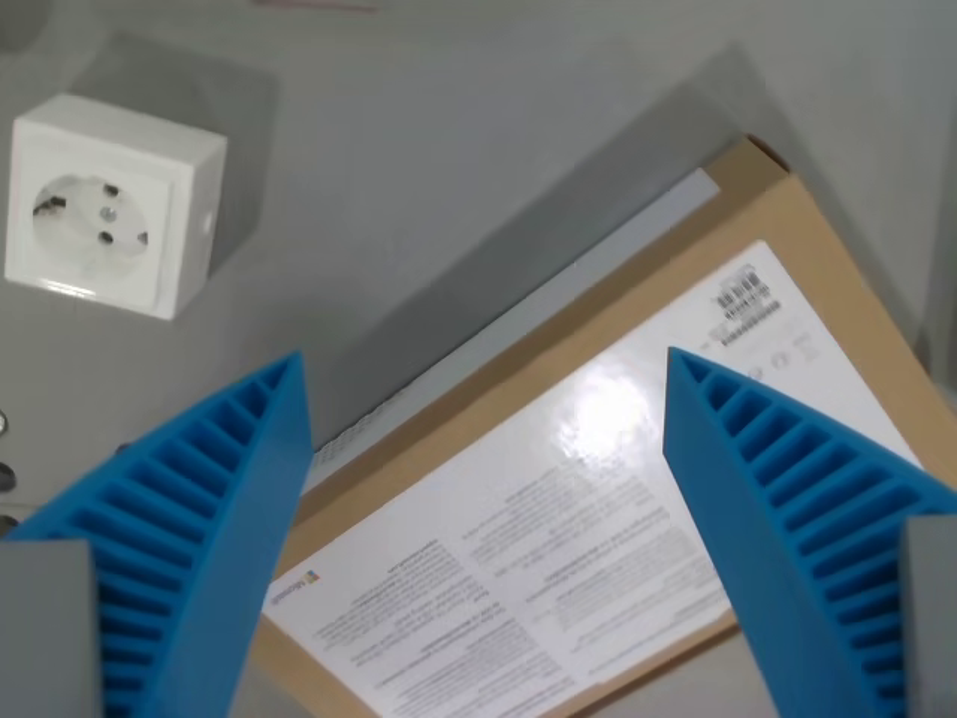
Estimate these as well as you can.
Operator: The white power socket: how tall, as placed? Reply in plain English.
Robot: It's 0.051 meters tall.
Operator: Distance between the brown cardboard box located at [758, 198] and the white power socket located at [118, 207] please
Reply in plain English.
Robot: Straight line: 0.224 meters.
